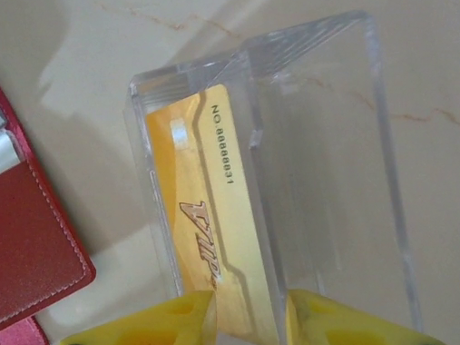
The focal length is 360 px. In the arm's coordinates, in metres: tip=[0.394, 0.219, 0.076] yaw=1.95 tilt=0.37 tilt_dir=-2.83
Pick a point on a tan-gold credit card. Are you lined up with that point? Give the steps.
Tan-gold credit card: pixel (207, 208)
Spot straight below the gripper: (251, 293)
Gap right in the image ≈ -0.014 m
Gap up in the image ≈ 0.023 m
Image right, in the arm's axes = (cos(yaw), sin(yaw)) = (cos(1.95), sin(1.95)) = (-0.370, 0.929)
Image up, in the arm's axes = (-sin(yaw), cos(yaw)) = (-0.929, -0.370)
Move = gap right × image right + gap up × image up = -0.014 × (-0.370, 0.929) + 0.023 × (-0.929, -0.370) = (-0.016, -0.022) m
New position = tip + move = (0.394, 0.219) + (-0.016, -0.022) = (0.378, 0.197) m
Distance to move = √((-0.016)² + (-0.022)²) = 0.027 m
Lined up (within 0.02 m)? 0.027 ≥ 0.02, so no
